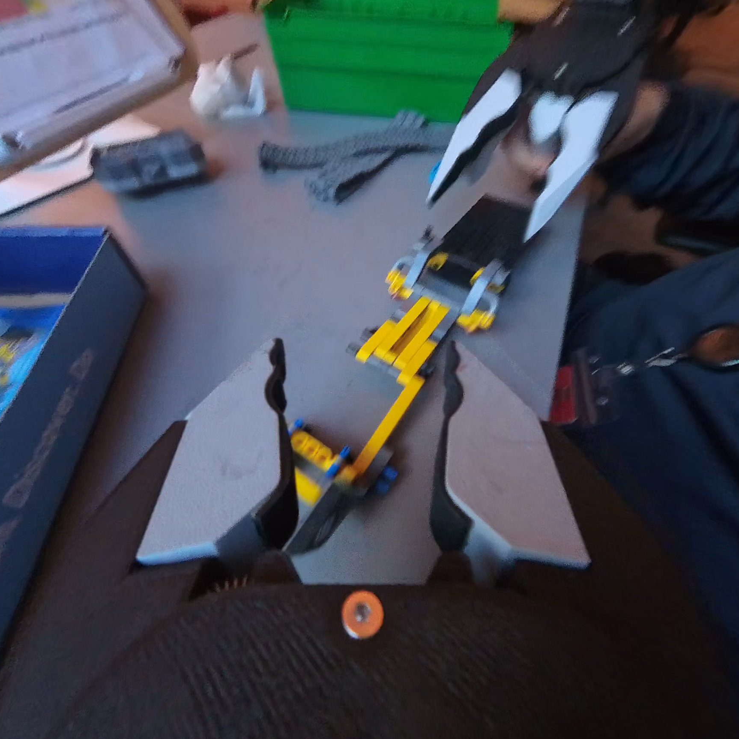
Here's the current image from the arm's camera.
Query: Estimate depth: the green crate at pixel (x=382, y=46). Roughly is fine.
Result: Approximately 406 millimetres.
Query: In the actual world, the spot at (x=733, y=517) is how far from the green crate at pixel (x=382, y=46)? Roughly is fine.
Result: Approximately 538 millimetres.
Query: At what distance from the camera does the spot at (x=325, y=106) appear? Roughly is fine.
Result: Approximately 471 millimetres.
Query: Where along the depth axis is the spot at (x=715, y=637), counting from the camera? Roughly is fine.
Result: Approximately 188 millimetres.
